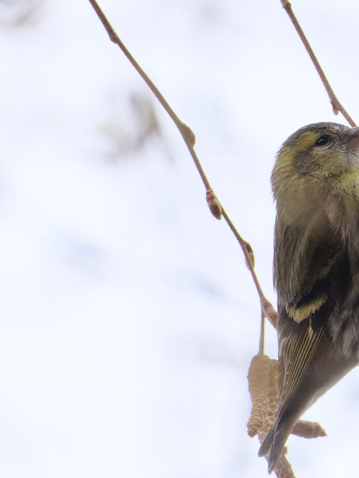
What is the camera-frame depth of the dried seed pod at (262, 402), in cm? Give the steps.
Edge pixels: (263, 354), (262, 441)
True span across the line of sight ≈ 2.6 cm
Span in the image = √((263 - 262)² + (441 - 354)²) = 87 px
Focal length ≈ 12880 px
Distance = focal length × true span / span in the image = 12880 × 2.6 / 87 = 384.9 cm
